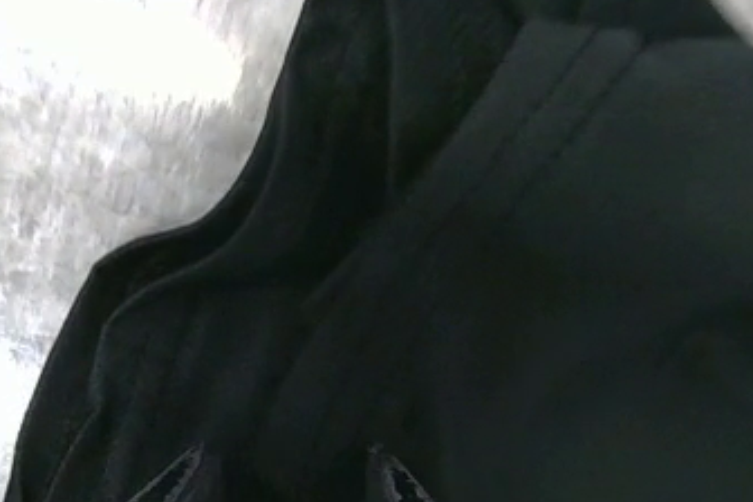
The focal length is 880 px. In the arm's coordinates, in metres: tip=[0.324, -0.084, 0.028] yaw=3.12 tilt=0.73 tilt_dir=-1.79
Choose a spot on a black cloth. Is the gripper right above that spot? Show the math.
Black cloth: pixel (556, 243)
Going straight down, the gripper lands at: (281, 446)
Error right in the image ≈ 0.047 m
Error up in the image ≈ 0.038 m
Image right, in the arm's axes = (cos(yaw), sin(yaw)) = (cos(3.12), sin(3.12)) = (-1.000, 0.022)
Image up, in the arm's axes = (-sin(yaw), cos(yaw)) = (-0.022, -1.000)
Move = error right × image right + error up × image up = 0.047 × (-1.000, 0.022) + 0.038 × (-0.022, -1.000) = (-0.048, -0.037) m
Target = tip + move = (0.324, -0.084) + (-0.048, -0.037) = (0.276, -0.121) m
Distance to move = √((-0.048)² + (-0.037)²) = 0.061 m
Lined up (within 0.02 m)? 0.061 ≥ 0.02, so no
